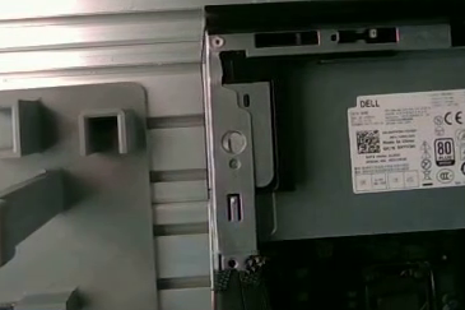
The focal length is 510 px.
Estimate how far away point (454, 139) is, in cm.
22.2
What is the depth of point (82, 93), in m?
0.370
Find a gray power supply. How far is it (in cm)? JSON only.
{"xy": [400, 151], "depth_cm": 22.1}
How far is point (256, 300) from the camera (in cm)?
13.6
